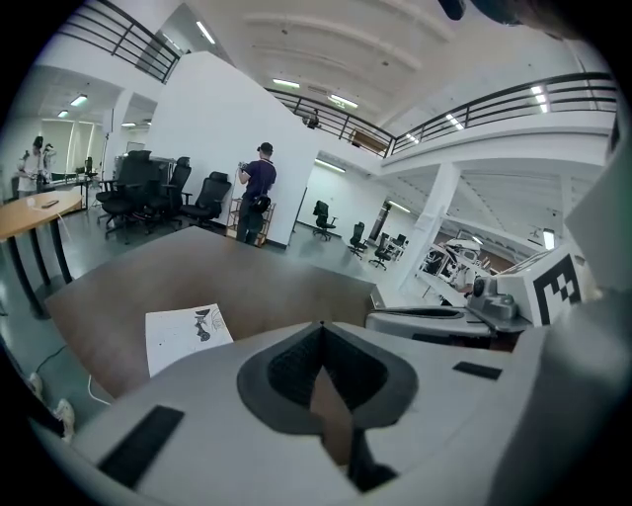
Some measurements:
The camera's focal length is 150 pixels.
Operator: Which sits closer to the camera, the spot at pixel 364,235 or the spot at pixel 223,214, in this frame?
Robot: the spot at pixel 223,214
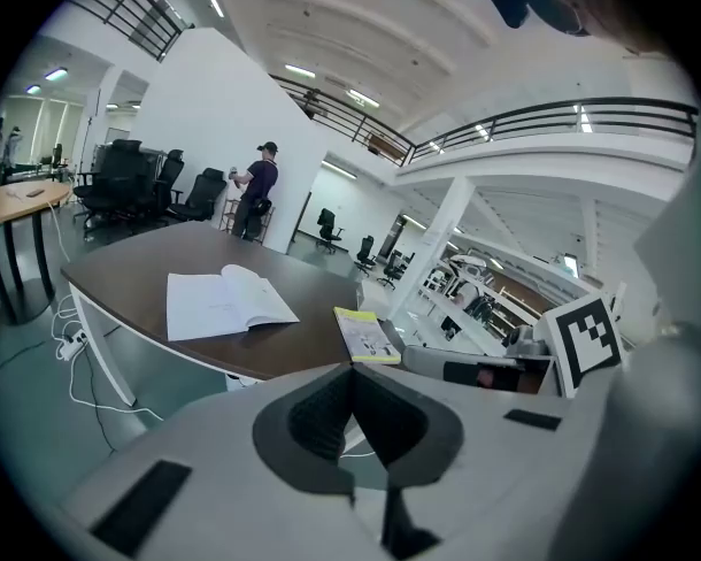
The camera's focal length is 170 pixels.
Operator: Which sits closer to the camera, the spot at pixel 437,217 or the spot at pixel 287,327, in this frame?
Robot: the spot at pixel 287,327
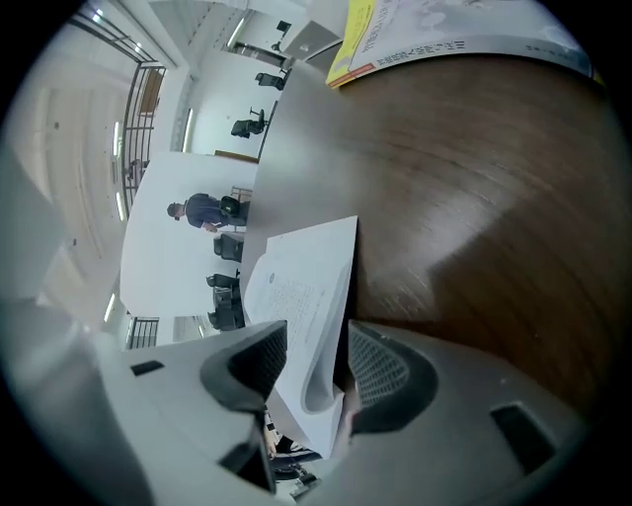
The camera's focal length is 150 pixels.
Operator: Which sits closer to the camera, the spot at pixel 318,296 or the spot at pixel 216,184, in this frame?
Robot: the spot at pixel 318,296
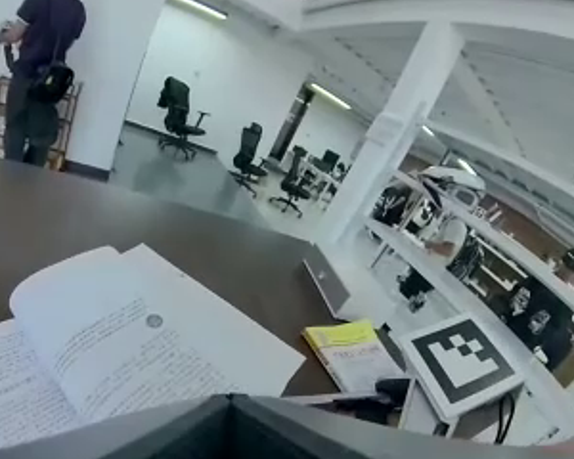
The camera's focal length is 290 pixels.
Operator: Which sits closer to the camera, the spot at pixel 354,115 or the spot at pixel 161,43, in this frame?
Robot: the spot at pixel 161,43
